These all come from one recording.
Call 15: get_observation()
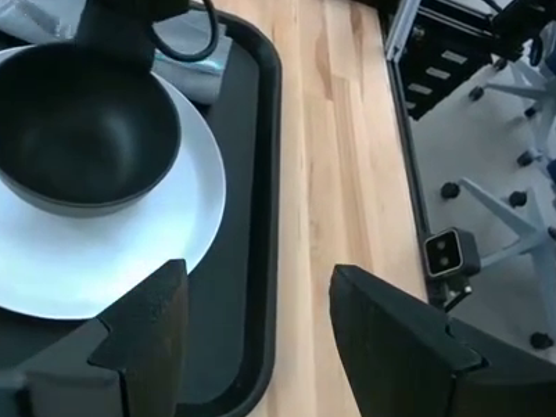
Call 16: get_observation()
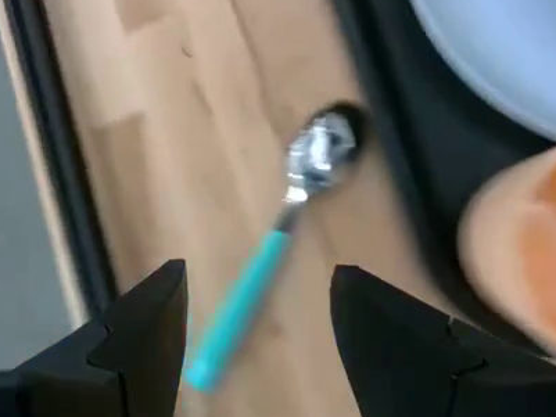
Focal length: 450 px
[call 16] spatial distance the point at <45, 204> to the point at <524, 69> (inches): 11.3
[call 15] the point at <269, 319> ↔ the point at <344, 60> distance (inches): 15.5
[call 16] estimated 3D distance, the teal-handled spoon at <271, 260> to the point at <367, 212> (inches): 2.4
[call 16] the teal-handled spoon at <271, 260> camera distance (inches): 10.2
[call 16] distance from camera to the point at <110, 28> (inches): 11.4
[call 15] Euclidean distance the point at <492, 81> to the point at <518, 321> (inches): 50.4
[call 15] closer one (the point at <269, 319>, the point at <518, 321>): point at <269, 319>
